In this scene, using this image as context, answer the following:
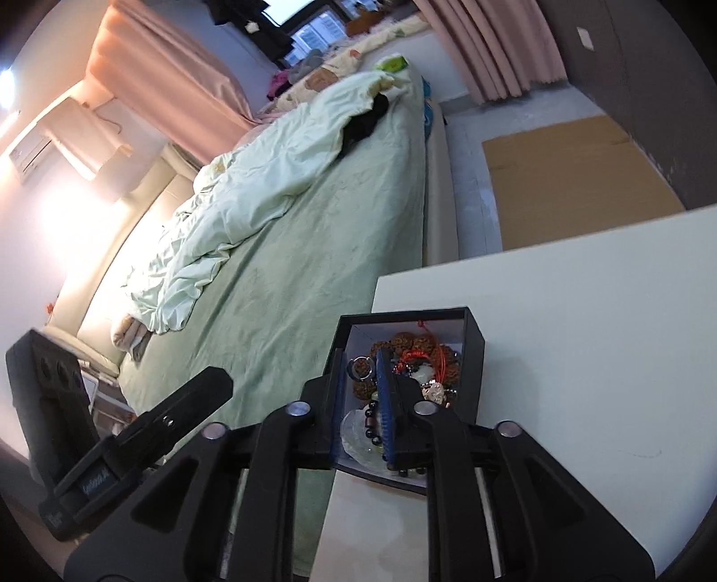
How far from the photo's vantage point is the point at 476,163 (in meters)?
1.007

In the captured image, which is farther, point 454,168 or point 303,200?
point 454,168

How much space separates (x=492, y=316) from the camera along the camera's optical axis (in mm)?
210

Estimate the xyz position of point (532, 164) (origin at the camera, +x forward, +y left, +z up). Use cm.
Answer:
(81.1, -65.1, 46.2)

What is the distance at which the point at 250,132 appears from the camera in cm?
149.5

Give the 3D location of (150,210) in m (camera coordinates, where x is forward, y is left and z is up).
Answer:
(1.672, 1.664, 0.612)

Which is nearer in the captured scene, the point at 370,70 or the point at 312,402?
the point at 312,402

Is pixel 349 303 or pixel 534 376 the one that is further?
pixel 349 303

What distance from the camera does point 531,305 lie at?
0.192 metres

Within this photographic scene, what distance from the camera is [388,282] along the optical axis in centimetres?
30.2

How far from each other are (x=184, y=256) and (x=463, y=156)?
3.907 ft

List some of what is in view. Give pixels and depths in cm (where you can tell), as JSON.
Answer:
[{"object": "ring", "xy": [359, 368]}, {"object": "black box", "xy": [476, 340], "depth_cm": 17.9}, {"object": "white table", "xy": [583, 358], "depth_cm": 14.4}]

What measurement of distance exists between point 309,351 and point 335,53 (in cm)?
208.6

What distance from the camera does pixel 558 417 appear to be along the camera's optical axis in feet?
0.445

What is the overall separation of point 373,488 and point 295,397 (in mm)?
142

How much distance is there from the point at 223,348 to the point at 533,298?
473 millimetres

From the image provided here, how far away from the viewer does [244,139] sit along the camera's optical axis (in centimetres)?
147.7

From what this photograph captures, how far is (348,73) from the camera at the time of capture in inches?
49.32
